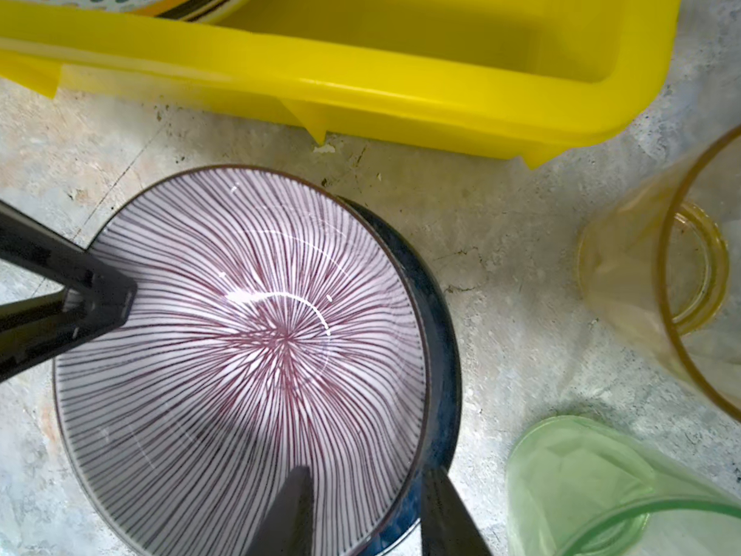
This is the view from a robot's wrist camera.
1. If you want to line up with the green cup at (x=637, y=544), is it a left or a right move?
Pretty sure it's right.
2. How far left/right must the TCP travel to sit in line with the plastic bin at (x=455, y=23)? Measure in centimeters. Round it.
5 cm right.
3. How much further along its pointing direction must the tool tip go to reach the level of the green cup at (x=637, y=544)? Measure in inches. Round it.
Around 2 in forward.
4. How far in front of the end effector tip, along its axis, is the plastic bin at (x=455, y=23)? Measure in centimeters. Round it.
The plastic bin at (x=455, y=23): 16 cm.
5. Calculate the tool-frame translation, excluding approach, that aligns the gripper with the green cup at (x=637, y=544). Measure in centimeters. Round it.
You'd move 13 cm right and 11 cm down.
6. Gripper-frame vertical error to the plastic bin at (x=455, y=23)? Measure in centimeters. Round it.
Move the gripper 9 cm up.
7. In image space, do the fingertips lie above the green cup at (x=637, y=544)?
Yes.
